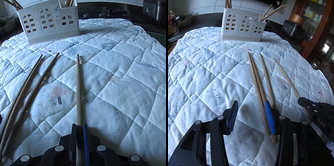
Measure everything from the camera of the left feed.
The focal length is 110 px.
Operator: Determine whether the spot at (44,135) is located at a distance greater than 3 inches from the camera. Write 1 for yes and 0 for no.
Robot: 1
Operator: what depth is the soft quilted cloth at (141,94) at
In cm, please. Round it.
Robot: 15 centimeters
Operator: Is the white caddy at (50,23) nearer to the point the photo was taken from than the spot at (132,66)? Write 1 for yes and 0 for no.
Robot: 0
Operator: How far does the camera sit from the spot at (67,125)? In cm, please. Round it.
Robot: 13 centimeters
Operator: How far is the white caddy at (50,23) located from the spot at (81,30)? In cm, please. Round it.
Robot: 13 centimeters
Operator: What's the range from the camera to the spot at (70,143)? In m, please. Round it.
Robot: 0.08 meters
